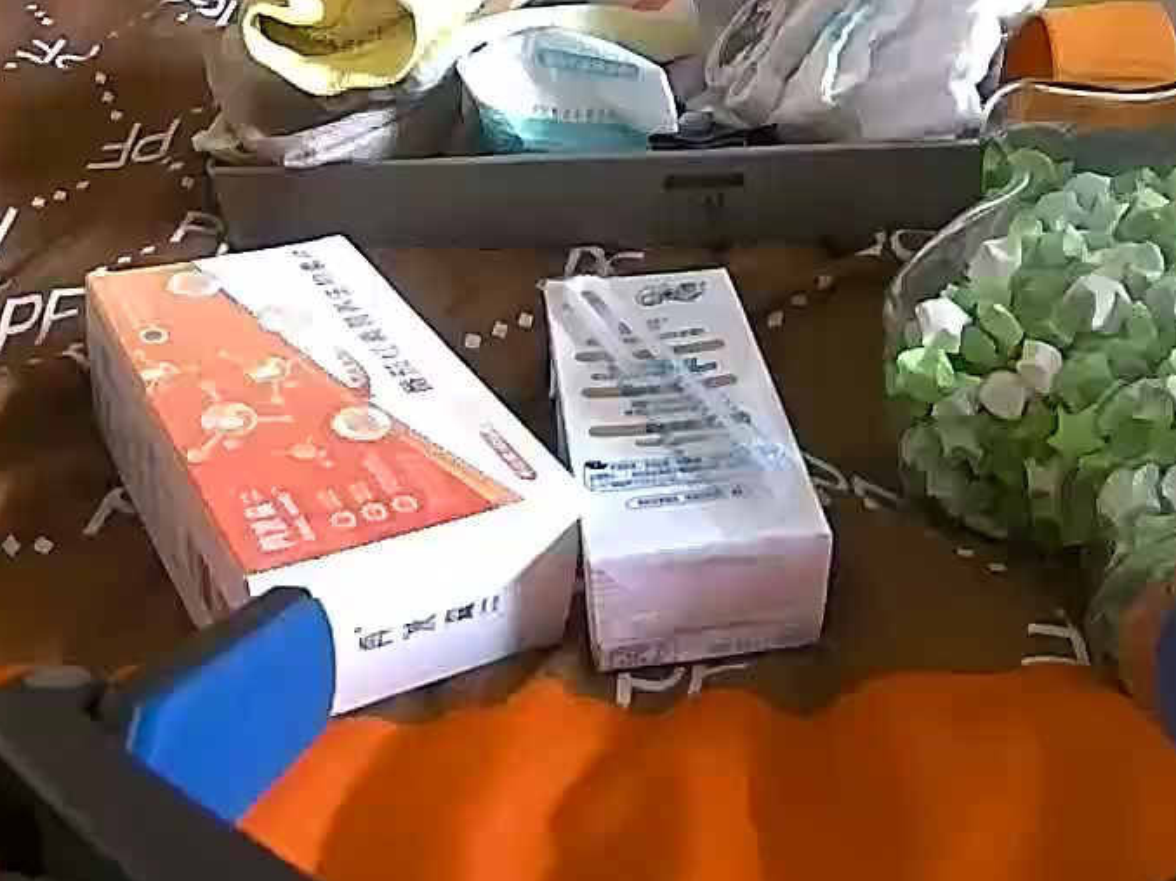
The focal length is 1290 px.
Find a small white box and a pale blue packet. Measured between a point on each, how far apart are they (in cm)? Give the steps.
Small white box: at (688, 447), depth ≈ 28.9 cm
Pale blue packet: at (558, 99), depth ≈ 39.8 cm
Difference in the image plane ≈ 10.5 cm
Depth difference = 39.8 − 28.9 = 10.9 cm
Total distance = √(difference in the image plane² + depth difference²) = √(10.5² + 10.9²) = 15.1 cm
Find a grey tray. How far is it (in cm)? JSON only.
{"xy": [558, 186], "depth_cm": 38.3}
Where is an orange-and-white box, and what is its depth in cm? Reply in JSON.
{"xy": [297, 430], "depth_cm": 26.2}
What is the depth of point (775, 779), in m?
0.241
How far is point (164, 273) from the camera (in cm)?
30.8
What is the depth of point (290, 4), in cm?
36.3
